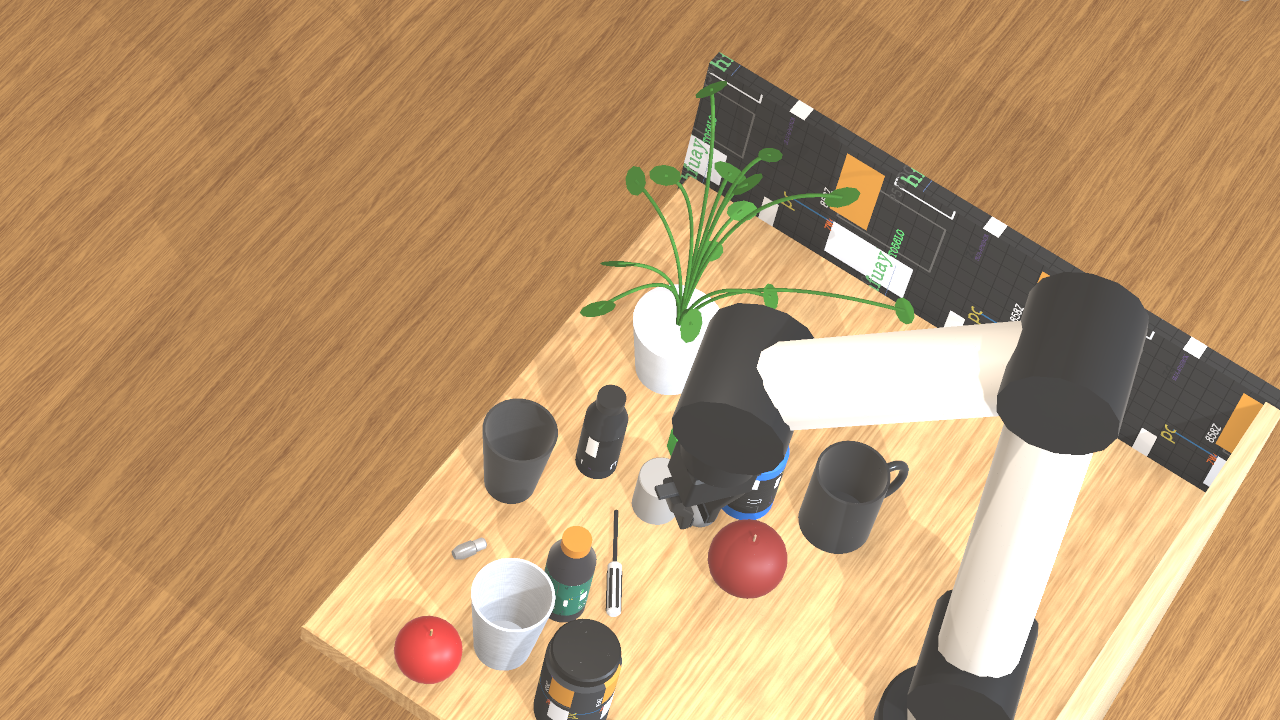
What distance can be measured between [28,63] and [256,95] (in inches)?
12.27

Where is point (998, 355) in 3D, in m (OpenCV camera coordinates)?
(0.298, -0.004, 2.538)

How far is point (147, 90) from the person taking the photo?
4.16m

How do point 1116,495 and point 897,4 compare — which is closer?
point 1116,495

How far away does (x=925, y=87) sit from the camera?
4359 millimetres

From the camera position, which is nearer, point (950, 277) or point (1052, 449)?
point (1052, 449)

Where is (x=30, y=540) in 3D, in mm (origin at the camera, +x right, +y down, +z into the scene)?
(-751, 222, 3759)

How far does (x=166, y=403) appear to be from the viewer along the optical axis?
12.776ft

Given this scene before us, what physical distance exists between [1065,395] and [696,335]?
718mm

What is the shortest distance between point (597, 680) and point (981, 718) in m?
0.37

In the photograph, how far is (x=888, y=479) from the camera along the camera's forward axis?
313.7cm

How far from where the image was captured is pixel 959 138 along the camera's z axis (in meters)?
4.32

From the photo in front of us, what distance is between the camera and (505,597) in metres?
3.06

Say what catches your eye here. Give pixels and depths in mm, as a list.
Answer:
- bottle [571, 573]: 3027 mm
- cylinder [646, 493]: 3142 mm

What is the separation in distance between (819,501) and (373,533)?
2.854ft

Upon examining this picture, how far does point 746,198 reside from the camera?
3.41 metres

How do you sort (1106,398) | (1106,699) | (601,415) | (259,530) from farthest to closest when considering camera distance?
(259,530)
(1106,699)
(601,415)
(1106,398)

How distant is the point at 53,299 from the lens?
395.6 cm
